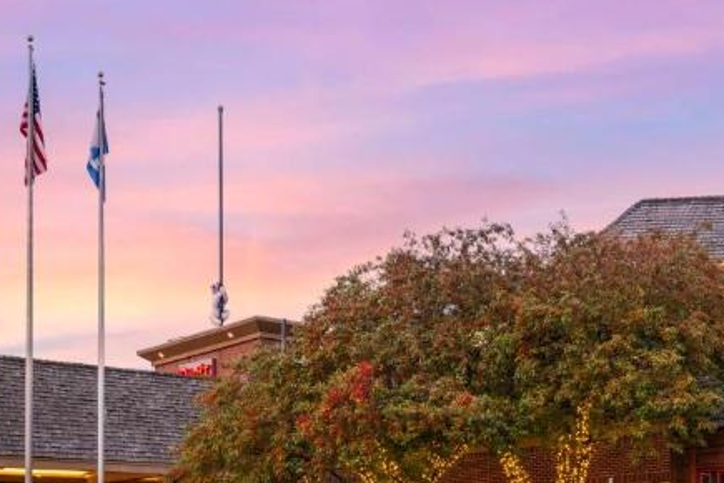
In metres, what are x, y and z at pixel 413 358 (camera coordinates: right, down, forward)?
(1.03, 2.33, 28.98)

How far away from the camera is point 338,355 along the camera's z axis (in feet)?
101

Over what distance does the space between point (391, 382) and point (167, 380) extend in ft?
70.2

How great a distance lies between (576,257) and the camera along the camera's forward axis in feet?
92.3

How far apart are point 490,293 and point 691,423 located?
4925mm

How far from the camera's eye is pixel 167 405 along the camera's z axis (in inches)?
1901

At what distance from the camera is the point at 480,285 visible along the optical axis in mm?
29545

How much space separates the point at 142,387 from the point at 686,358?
83.2ft

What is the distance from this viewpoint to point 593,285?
27287mm

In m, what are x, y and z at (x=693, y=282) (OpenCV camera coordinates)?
(6.31, 0.78, 27.75)

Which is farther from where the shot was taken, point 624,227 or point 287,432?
point 624,227

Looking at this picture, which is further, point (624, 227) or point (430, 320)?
point (624, 227)

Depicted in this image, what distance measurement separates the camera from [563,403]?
27.6 metres

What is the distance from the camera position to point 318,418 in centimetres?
2906

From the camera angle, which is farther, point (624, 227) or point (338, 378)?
point (624, 227)

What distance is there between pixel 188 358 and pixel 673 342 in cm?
2993

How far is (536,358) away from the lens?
27.5m

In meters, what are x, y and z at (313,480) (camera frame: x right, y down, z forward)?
(-1.22, 6.04, 36.87)

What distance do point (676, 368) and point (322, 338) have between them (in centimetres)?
846

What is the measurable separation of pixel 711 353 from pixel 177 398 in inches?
987

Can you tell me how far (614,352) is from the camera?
87.4ft
